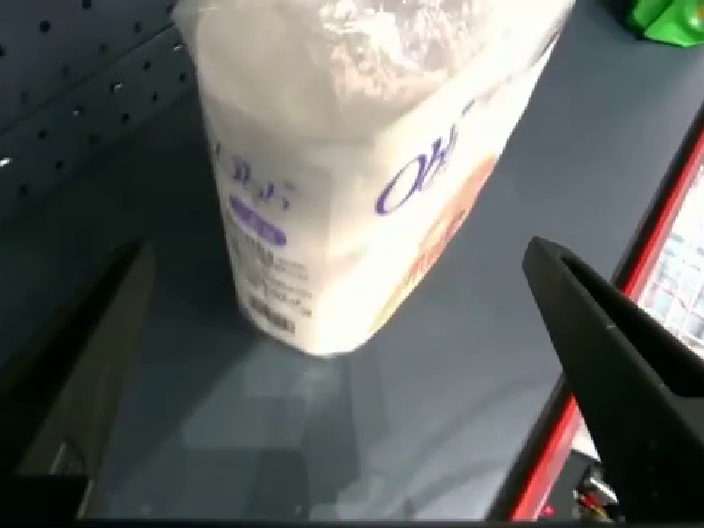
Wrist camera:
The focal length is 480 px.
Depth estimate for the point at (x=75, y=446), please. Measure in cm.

Somewhere near 7.8 cm.

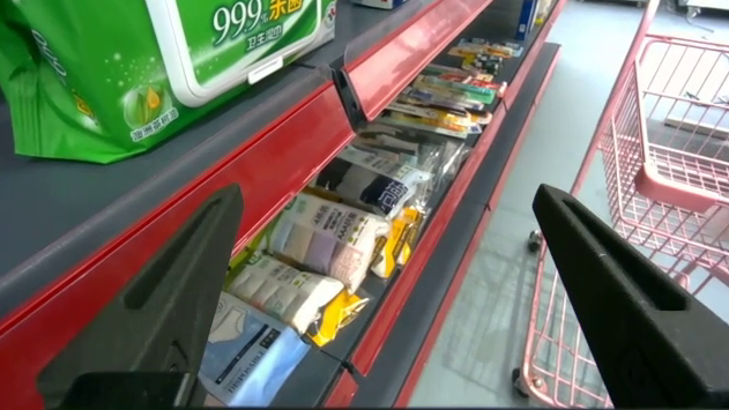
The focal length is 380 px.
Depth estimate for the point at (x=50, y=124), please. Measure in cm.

Somewhere near 16.2 cm.

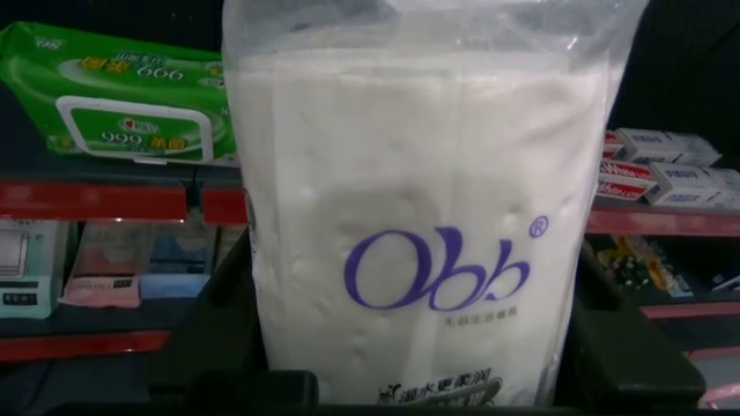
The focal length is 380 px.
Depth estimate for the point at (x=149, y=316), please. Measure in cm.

Somewhere near 67.4 cm.

